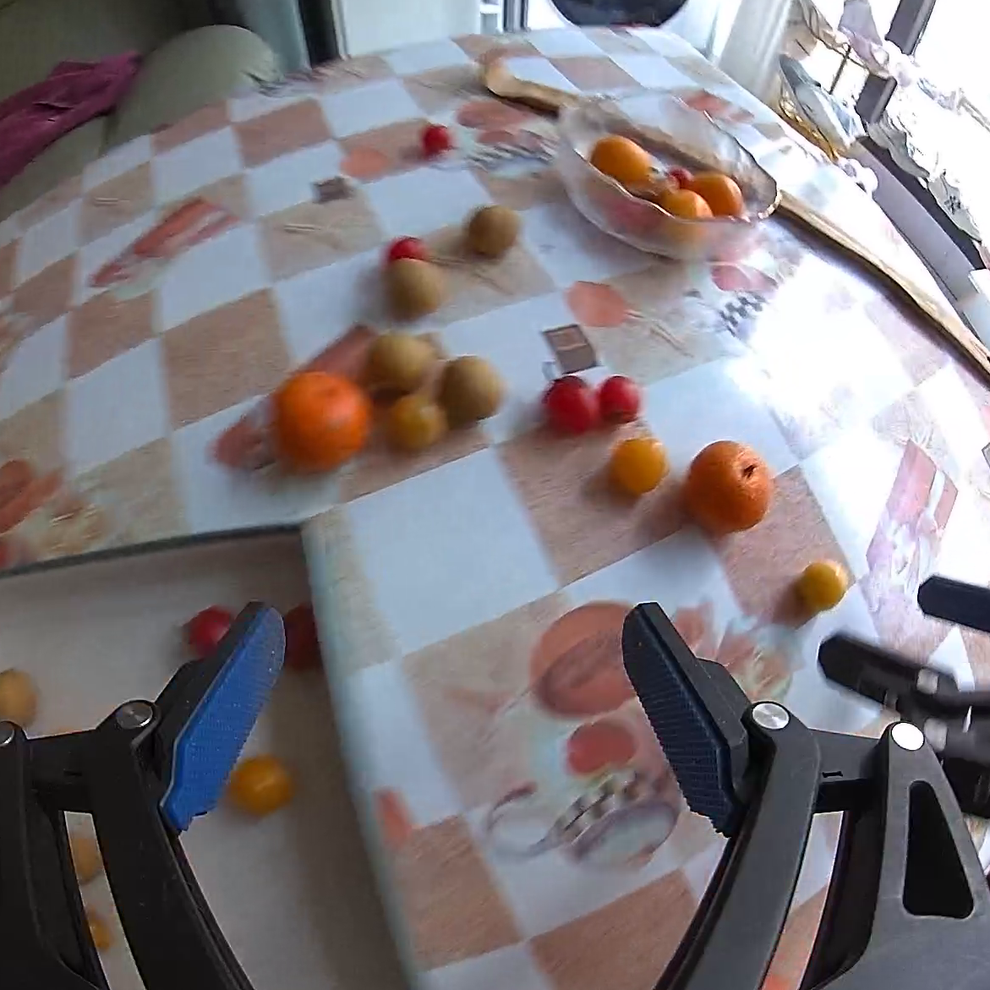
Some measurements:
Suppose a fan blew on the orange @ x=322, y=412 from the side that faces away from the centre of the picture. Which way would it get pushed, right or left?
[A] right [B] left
[A] right
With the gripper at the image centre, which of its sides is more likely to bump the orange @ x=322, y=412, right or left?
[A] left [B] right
[A] left
